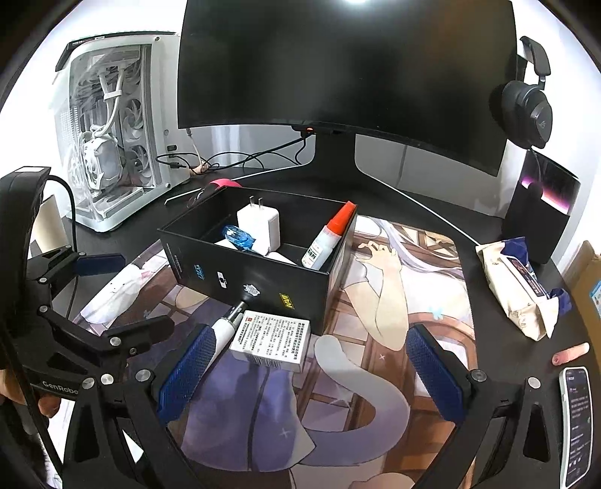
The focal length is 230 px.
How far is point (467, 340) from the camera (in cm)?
18.5
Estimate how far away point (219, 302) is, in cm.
21.9
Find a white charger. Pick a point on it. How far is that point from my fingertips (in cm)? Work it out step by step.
Where the fingertips would meet: at (313, 325), depth ≈ 12.9 cm
White charger: at (259, 221), depth ≈ 24.8 cm
Forward = object depth − fingertip depth = 24.8 − 12.9 = 11.9 cm
Right of the fingertips ≈ -5.8 cm
Down from the fingertips ≈ -8.1 cm
Total distance = √(forward² + right² + down²) = √(11.9² + (-5.8)² + (-8.1)²) = 15.5 cm
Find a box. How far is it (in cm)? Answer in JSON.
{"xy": [228, 275], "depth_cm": 18.8}
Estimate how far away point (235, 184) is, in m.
0.405
